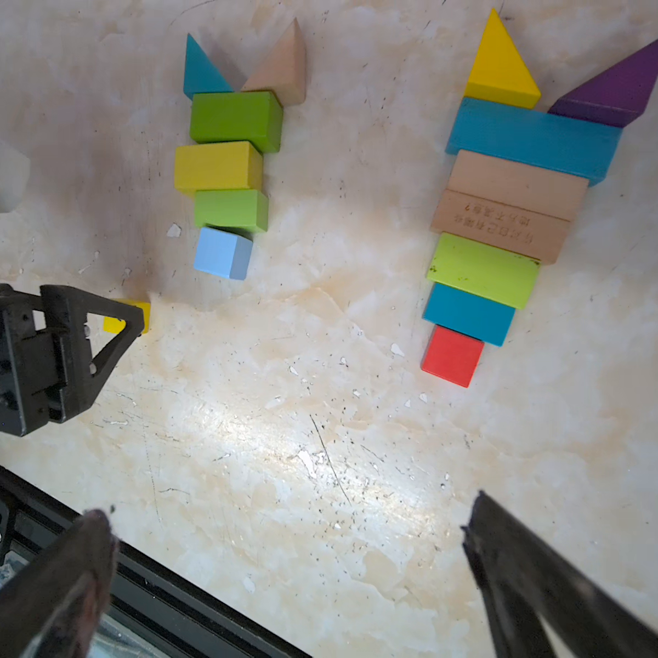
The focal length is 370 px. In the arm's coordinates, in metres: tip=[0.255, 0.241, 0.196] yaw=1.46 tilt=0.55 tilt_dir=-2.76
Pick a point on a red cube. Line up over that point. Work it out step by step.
Red cube: pixel (454, 350)
Spot straight below the gripper: (362, 397)
Offset right in the picture ≈ 0.061 m
Offset up in the picture ≈ 0.034 m
Picture right, in the arm's axes = (cos(yaw), sin(yaw)) = (cos(1.46), sin(1.46)) = (0.111, 0.994)
Picture up, in the arm's axes = (-sin(yaw), cos(yaw)) = (-0.994, 0.111)
Move = offset right × picture right + offset up × picture up = 0.061 × (0.111, 0.994) + 0.034 × (-0.994, 0.111) = (-0.027, 0.064) m
Target = tip + move = (0.255, 0.241) + (-0.027, 0.064) = (0.228, 0.305) m
Length of the move = √((-0.027)² + 0.064²) = 0.069 m
Lined up before moving (within 0.02 m)? 0.069 ≥ 0.02, so no
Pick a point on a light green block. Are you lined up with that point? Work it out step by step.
Light green block: pixel (476, 268)
Spot straight below the gripper: (362, 397)
Offset right in the picture ≈ 0.073 m
Offset up in the picture ≈ 0.084 m
Picture right, in the arm's axes = (cos(yaw), sin(yaw)) = (cos(1.46), sin(1.46)) = (0.111, 0.994)
Picture up, in the arm's axes = (-sin(yaw), cos(yaw)) = (-0.994, 0.111)
Move = offset right × picture right + offset up × picture up = 0.073 × (0.111, 0.994) + 0.084 × (-0.994, 0.111) = (-0.075, 0.082) m
Target = tip + move = (0.255, 0.241) + (-0.075, 0.082) = (0.180, 0.323) m
Length of the move = √((-0.075)² + 0.082²) = 0.111 m
Lined up (within 0.02 m)? 0.111 ≥ 0.02, so no
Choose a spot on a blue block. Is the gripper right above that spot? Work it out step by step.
Blue block: pixel (557, 142)
Spot straight below the gripper: (362, 397)
Offset right in the picture ≈ 0.117 m
Offset up in the picture ≈ 0.152 m
Picture right, in the arm's axes = (cos(yaw), sin(yaw)) = (cos(1.46), sin(1.46)) = (0.111, 0.994)
Picture up, in the arm's axes = (-sin(yaw), cos(yaw)) = (-0.994, 0.111)
Move = offset right × picture right + offset up × picture up = 0.117 × (0.111, 0.994) + 0.152 × (-0.994, 0.111) = (-0.138, 0.133) m
Target = tip + move = (0.255, 0.241) + (-0.138, 0.133) = (0.117, 0.374) m
Length of the move = √((-0.138)² + 0.133²) = 0.192 m
Lined up (within 0.02 m)? 0.192 ≥ 0.02, so no
